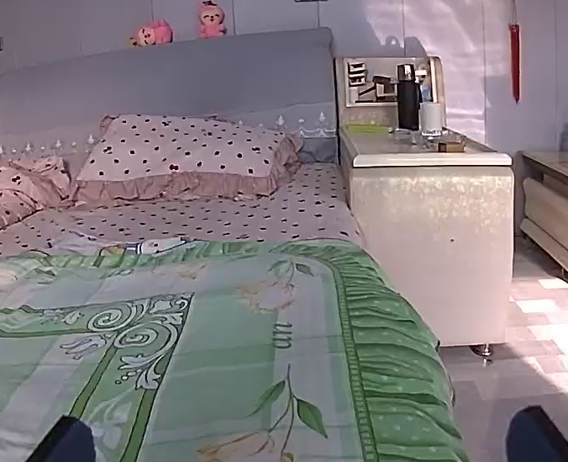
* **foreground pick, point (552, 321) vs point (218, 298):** Point (218, 298)
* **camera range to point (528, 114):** 2.35 m
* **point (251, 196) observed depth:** 1.65 m
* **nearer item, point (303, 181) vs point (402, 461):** Point (402, 461)
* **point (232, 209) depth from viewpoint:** 1.57 m
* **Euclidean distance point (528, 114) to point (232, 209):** 1.68 m
